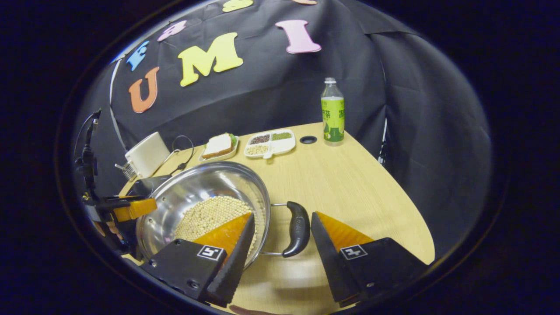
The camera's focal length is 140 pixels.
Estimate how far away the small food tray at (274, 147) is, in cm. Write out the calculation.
True size ~ 16.6 cm
Opposite edges: (244, 149), (295, 140)
Size in pixels = sqrt((295 - 244)**2 + (149 - 140)**2) = 52 px
Depth = focal length * true size / size in pixels = 140 * 16.6 / 52 = 44.7 cm
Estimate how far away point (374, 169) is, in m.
0.260
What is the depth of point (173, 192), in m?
0.242
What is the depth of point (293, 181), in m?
0.296
